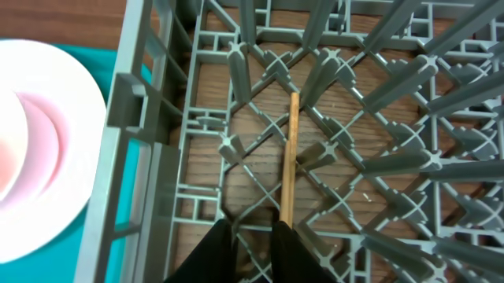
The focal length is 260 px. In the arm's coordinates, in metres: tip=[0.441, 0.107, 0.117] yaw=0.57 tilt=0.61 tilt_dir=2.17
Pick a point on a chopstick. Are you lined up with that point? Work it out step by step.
Chopstick: at (290, 158)
Where the gripper would land if it went straight down: (252, 209)
Gap right in the image ≈ 0.028 m
Gap up in the image ≈ 0.039 m
Image right, in the arm's axes = (cos(yaw), sin(yaw)) = (cos(0.57), sin(0.57)) = (0.842, 0.540)
Image up, in the arm's axes = (-sin(yaw), cos(yaw)) = (-0.540, 0.842)
Move = gap right * image right + gap up * image up = 0.028 * (0.842, 0.540) + 0.039 * (-0.540, 0.842) = (0.003, 0.048) m
Goal = tip + move = (0.441, 0.107) + (0.003, 0.048) = (0.444, 0.155) m
Distance to move = sqrt(0.003^2 + 0.048^2) = 0.048 m
Lined up (within 0.02 m)? 0.048 >= 0.02, so no
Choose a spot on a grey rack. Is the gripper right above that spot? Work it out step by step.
Grey rack: at (135, 118)
Where the gripper would land if it went straight down: (252, 209)
Gap right in the image ≈ -0.067 m
Gap up in the image ≈ 0.056 m
Image right, in the arm's axes = (cos(yaw), sin(yaw)) = (cos(0.57), sin(0.57)) = (0.842, 0.540)
Image up, in the arm's axes = (-sin(yaw), cos(yaw)) = (-0.540, 0.842)
Move = gap right * image right + gap up * image up = -0.067 * (0.842, 0.540) + 0.056 * (-0.540, 0.842) = (-0.087, 0.011) m
Goal = tip + move = (0.441, 0.107) + (-0.087, 0.011) = (0.354, 0.118) m
Distance to move = sqrt((-0.087)^2 + 0.011^2) = 0.088 m
Lined up (within 0.02 m)? 0.088 >= 0.02, so no
